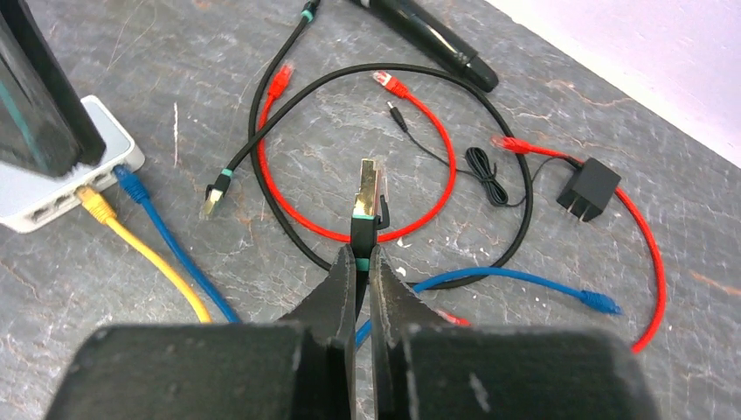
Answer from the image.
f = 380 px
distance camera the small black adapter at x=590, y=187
13.5 in

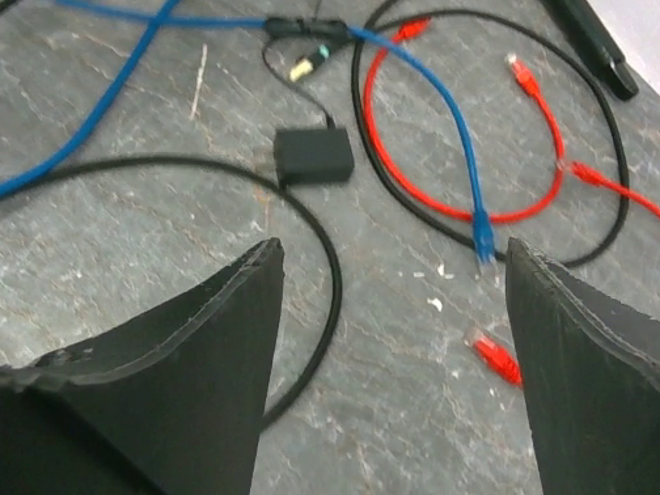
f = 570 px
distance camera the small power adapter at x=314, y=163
15.0 in

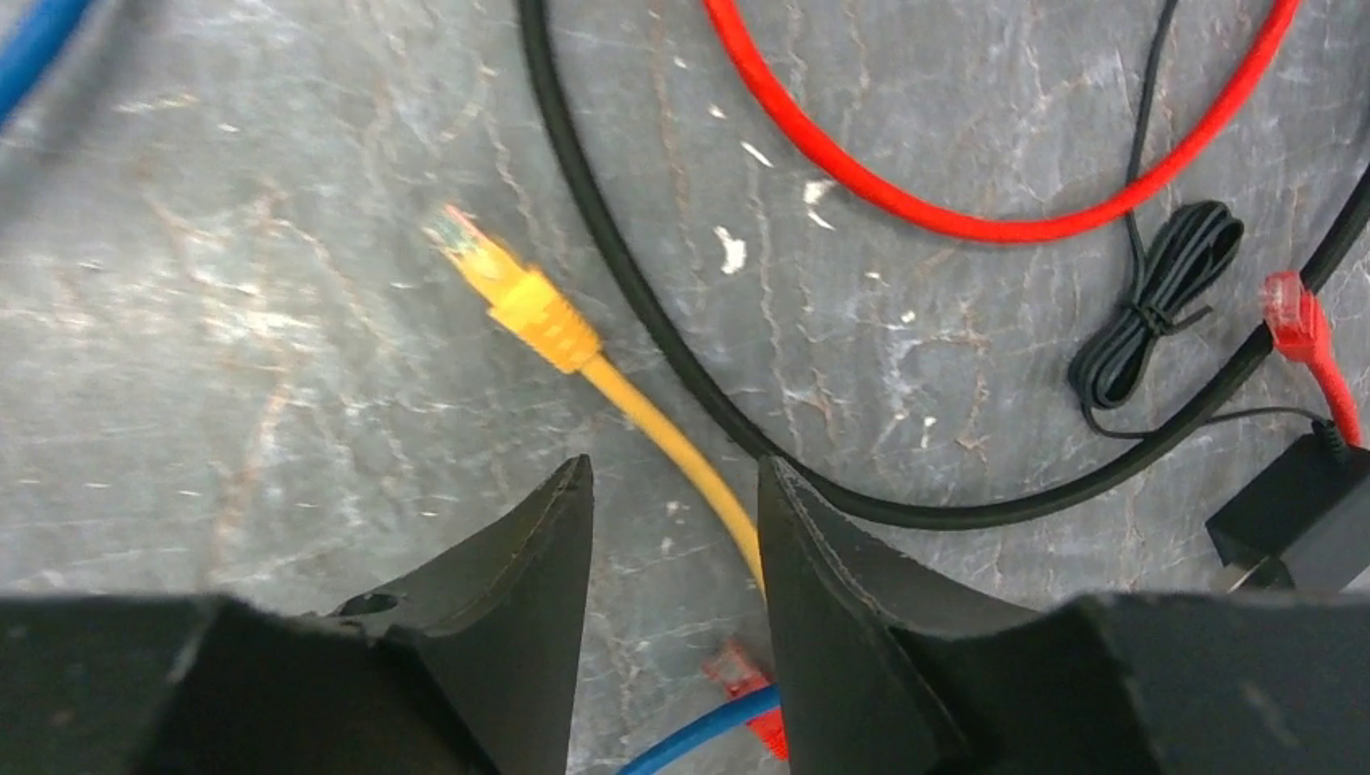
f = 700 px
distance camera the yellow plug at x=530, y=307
5.6 in

